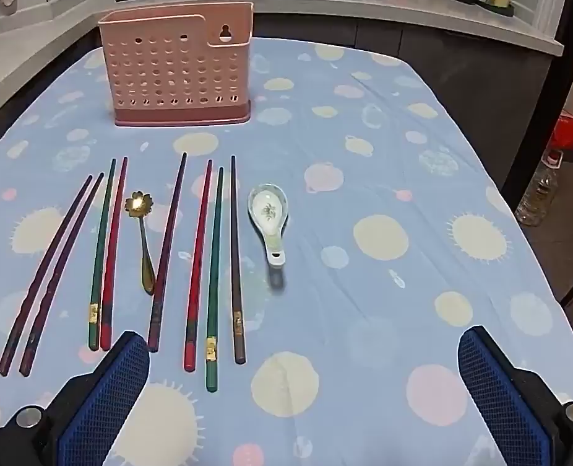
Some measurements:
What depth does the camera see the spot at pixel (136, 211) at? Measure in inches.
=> approximately 13.7 inches
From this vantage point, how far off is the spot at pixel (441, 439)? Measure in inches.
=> approximately 8.4 inches
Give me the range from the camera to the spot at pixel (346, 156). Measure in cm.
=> approximately 42.9 centimetres
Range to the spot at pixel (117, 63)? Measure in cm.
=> approximately 40.7 centimetres
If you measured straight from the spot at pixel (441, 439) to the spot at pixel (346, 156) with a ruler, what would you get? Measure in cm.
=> approximately 31.4 centimetres
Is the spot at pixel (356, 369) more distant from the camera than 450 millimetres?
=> no
